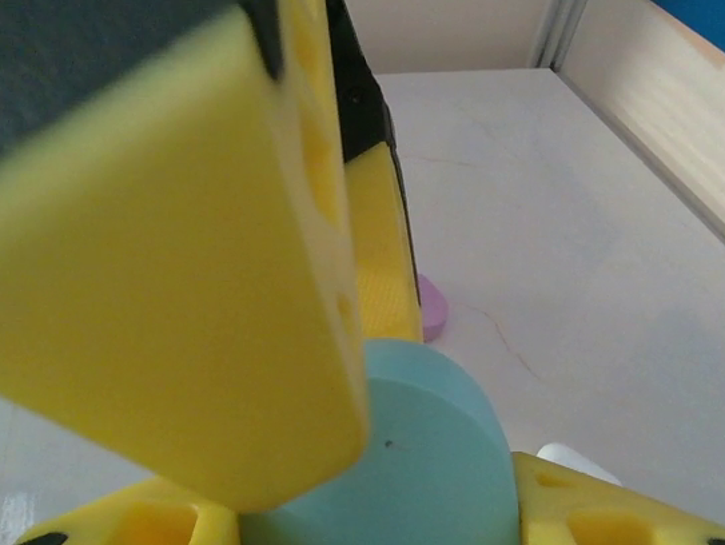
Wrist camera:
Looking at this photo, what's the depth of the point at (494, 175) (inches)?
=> Roughly 22.5in.
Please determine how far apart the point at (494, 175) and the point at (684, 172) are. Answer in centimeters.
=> 23.7cm or so.
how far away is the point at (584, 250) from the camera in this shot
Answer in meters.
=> Roughly 0.505m.
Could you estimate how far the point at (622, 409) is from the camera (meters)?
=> 0.387m or so.
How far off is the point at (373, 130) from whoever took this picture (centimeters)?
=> 12.1cm, roughly.
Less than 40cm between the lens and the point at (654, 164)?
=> no
